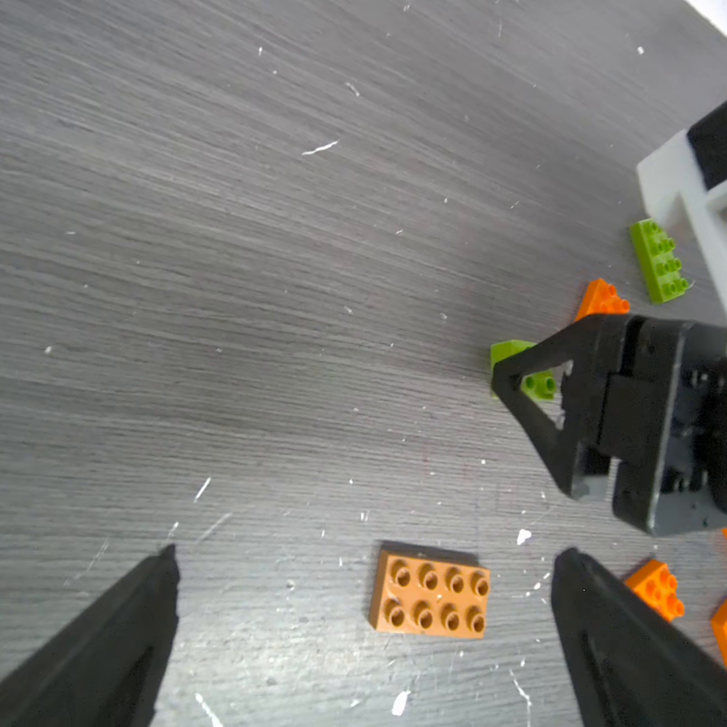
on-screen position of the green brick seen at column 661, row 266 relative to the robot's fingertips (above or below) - above
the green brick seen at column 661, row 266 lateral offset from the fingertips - right: 24.2 cm
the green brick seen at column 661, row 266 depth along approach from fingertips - 25.4 cm
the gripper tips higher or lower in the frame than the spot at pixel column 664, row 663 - higher
